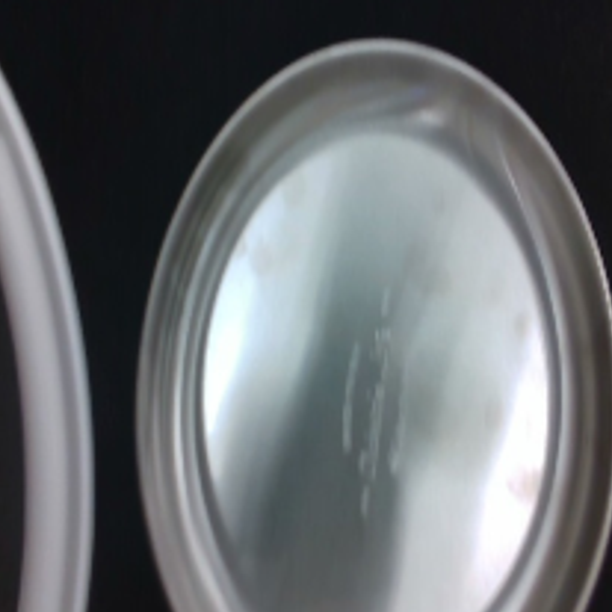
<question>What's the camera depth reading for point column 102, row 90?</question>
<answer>~0.263 metres.</answer>
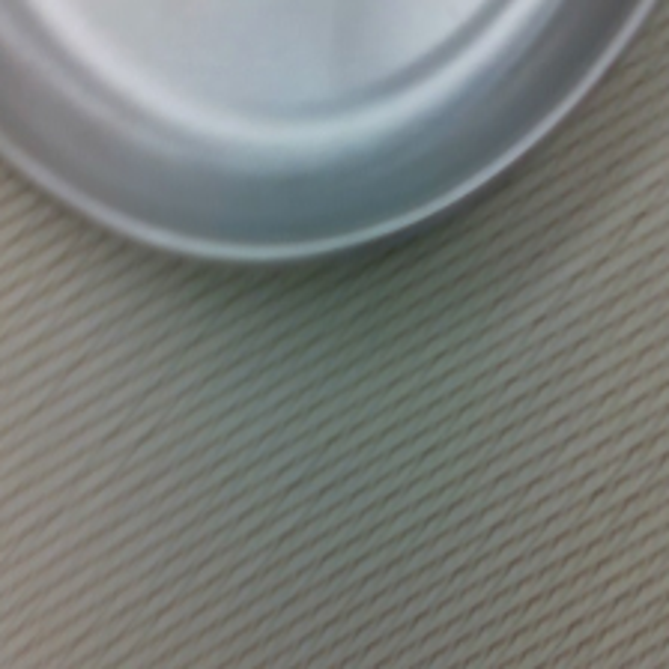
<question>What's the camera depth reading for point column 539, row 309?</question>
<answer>~0.134 metres.</answer>
